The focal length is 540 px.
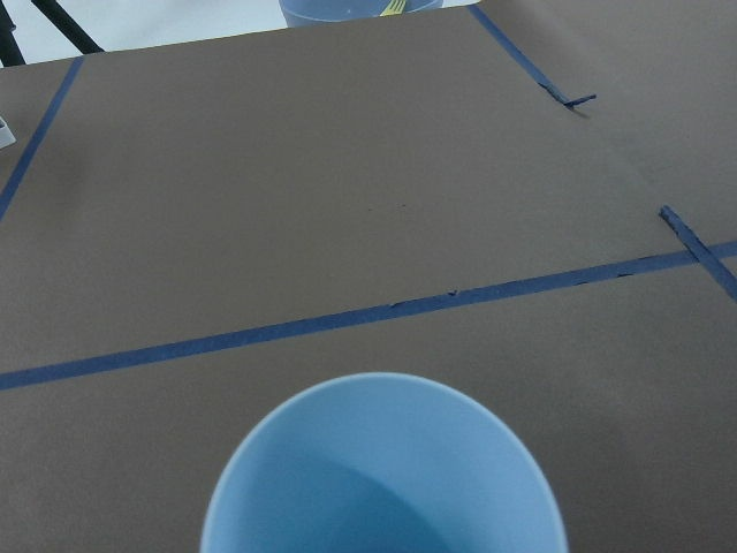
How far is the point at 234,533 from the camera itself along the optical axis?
0.135m

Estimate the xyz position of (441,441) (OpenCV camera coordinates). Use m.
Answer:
(0.021, 0.048, 0.157)

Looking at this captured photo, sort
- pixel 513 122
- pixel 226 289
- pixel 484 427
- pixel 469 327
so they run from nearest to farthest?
pixel 484 427 → pixel 469 327 → pixel 226 289 → pixel 513 122

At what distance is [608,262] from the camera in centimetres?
28.3

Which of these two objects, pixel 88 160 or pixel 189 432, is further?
pixel 88 160

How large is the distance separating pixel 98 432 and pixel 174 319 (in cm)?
6.5

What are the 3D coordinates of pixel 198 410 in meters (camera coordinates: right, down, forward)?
(-0.075, 0.058, 0.236)

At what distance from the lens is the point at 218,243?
31.4 centimetres

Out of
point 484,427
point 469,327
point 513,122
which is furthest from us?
point 513,122

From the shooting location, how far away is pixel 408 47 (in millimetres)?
488

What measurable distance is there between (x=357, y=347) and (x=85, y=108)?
34.6 cm

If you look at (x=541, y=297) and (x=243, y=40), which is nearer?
(x=541, y=297)

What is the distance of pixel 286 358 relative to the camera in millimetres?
253

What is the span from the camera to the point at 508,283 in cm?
27.6

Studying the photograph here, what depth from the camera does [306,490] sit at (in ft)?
0.519

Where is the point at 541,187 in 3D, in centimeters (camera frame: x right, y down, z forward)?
(10.7, -5.7, 33.2)

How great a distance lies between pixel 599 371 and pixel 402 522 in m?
0.115

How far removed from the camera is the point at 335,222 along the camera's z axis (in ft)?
1.048

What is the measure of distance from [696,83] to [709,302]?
0.780 ft

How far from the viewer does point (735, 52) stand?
443 millimetres

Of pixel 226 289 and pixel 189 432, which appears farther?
pixel 226 289

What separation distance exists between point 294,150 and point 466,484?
281 mm

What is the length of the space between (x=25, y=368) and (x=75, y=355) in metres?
0.023
